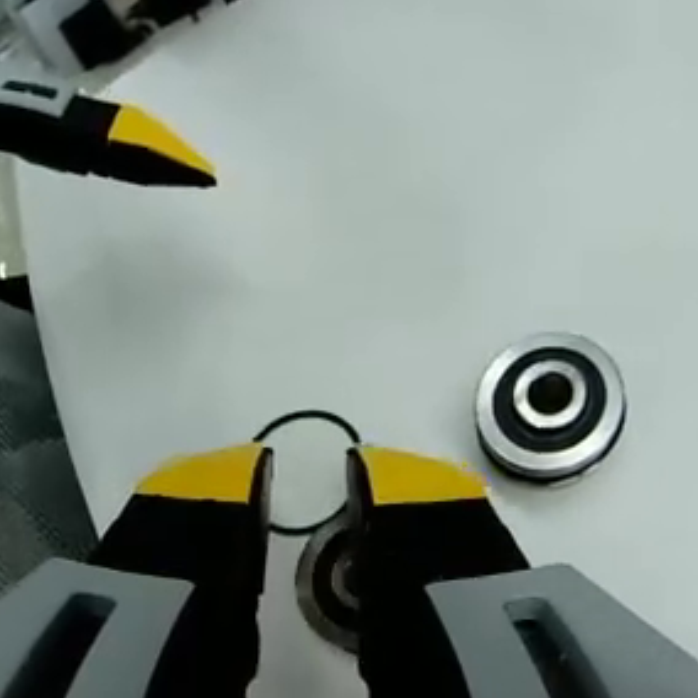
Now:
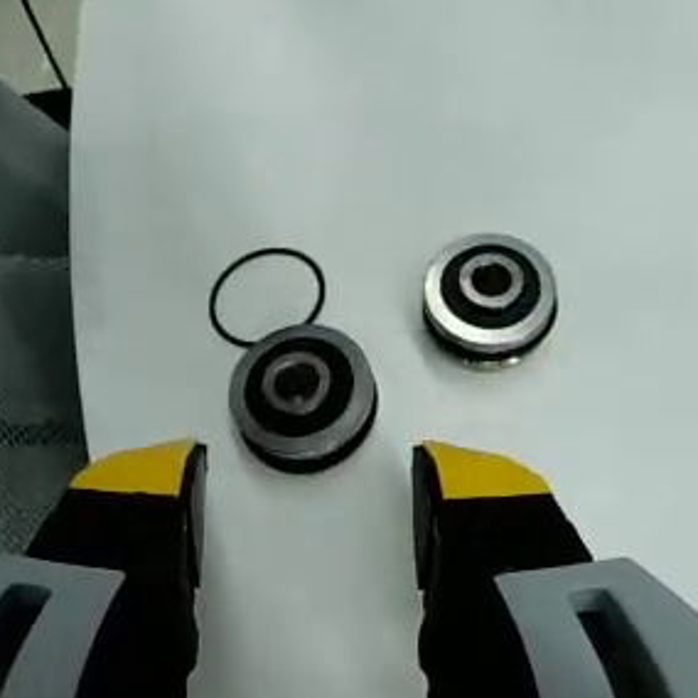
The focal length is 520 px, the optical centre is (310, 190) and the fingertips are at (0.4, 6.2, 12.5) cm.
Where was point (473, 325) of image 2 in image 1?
[542, 451]
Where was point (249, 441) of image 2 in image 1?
[320, 628]
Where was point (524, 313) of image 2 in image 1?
[595, 420]
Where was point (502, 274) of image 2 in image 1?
[560, 383]
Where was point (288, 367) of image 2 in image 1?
[351, 564]
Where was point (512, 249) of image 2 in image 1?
[561, 348]
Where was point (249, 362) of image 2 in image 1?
[312, 559]
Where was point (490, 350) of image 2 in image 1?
[566, 471]
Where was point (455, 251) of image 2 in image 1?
[501, 370]
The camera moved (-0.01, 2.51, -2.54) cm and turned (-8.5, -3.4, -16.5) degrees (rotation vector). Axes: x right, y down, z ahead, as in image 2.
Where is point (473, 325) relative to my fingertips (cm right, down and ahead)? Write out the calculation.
In image 1: (542, 451)
Lens distortion: too large to triangulate
Depth ~ 14.4 cm
Right of the camera ~ 4.8 cm
Down from the camera ~ 4.0 cm
From the fingertips = (right, down, depth) - fingertips = (4.8, 4.0, 14.4) - (0.4, 6.2, 12.5) = (4.4, -2.2, 1.9) cm
If I closed now, would that point be between the fingertips? no
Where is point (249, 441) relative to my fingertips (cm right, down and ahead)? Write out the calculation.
In image 1: (320, 628)
Lens distortion: too large to triangulate
Depth ~ 13.8 cm
Right of the camera ~ -1.8 cm
Down from the camera ~ 7.3 cm
From the fingertips = (right, down, depth) - fingertips = (-1.8, 7.3, 13.8) - (0.4, 6.2, 12.5) = (-2.2, 1.1, 1.3) cm
If I closed now, would that point be between the fingertips? maybe
